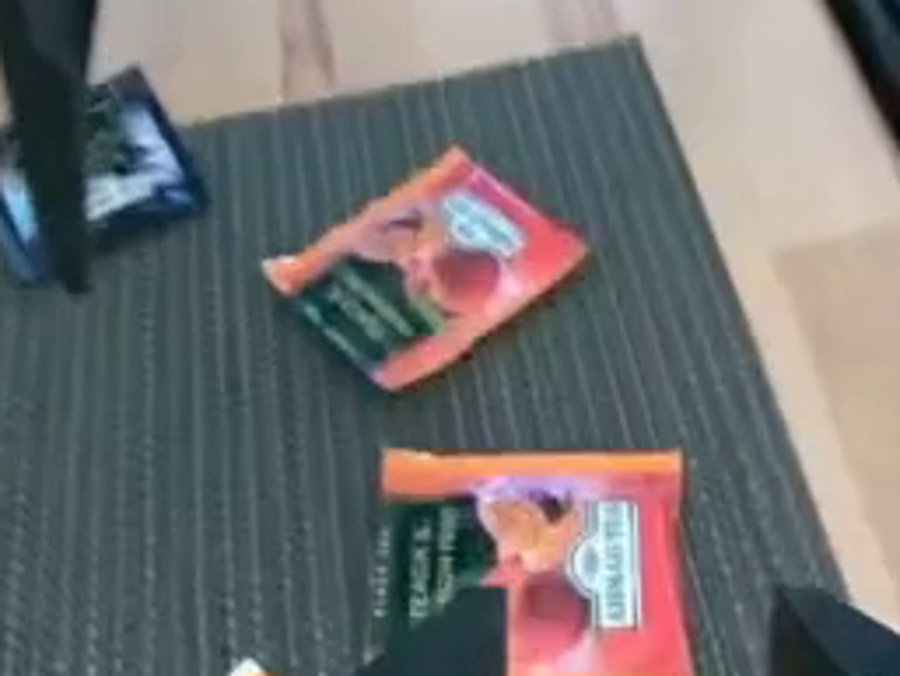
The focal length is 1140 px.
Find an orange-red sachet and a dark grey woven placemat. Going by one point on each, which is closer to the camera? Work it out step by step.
Orange-red sachet: pixel (450, 253), depth ≈ 34.4 cm
Dark grey woven placemat: pixel (131, 555), depth ≈ 30.5 cm
Compare the depths: 30.5 < 34.4
Closer: dark grey woven placemat
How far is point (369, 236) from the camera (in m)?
0.35
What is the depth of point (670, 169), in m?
0.37
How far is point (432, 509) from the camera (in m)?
0.30
